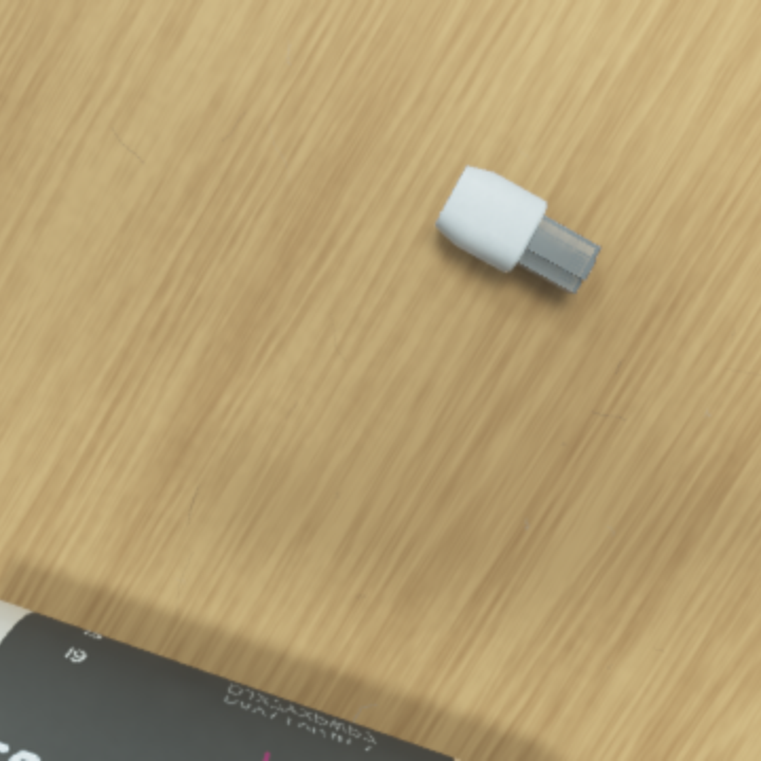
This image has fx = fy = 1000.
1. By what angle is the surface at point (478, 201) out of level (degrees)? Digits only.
6
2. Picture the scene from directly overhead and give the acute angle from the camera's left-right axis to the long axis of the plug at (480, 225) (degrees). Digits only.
29
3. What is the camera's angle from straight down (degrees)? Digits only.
5
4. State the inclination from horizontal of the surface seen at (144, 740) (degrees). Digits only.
53
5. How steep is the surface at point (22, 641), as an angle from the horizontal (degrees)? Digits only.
78
